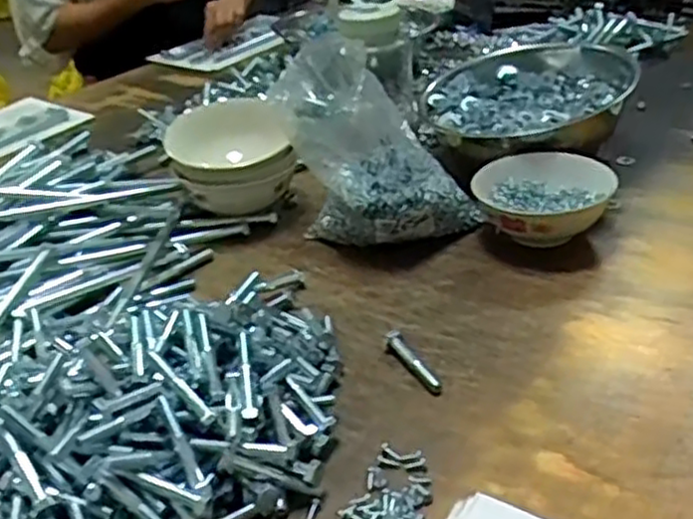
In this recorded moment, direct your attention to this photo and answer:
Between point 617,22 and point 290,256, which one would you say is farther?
point 617,22

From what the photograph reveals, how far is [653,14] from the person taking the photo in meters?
1.309

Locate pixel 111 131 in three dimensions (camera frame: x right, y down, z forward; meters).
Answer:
(-0.366, -0.199, 1.154)

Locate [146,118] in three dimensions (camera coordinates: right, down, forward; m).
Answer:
(-0.308, -0.218, 1.147)

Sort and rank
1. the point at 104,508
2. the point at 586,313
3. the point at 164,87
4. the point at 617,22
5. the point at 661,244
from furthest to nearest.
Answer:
the point at 164,87 → the point at 617,22 → the point at 661,244 → the point at 586,313 → the point at 104,508

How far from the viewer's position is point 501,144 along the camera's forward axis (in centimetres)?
80.9

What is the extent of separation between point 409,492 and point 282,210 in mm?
446

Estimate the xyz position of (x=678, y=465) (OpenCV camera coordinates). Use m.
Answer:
(0.215, 0.133, 0.479)

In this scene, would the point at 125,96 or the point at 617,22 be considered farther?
the point at 125,96

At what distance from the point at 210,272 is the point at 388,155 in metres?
0.215

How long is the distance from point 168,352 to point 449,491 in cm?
23.0

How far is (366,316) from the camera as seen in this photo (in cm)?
66.6

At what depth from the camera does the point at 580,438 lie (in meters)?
0.513

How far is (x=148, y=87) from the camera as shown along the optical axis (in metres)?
1.355

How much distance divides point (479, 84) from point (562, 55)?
106 millimetres

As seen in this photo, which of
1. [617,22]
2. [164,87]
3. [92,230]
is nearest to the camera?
[92,230]

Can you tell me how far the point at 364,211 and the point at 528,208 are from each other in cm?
18.3

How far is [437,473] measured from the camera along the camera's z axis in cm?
49.6

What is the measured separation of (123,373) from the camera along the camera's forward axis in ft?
1.707

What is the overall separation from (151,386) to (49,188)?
0.428 m

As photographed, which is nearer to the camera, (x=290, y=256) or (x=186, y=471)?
(x=186, y=471)

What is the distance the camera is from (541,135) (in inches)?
31.23

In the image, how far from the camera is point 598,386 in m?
0.548
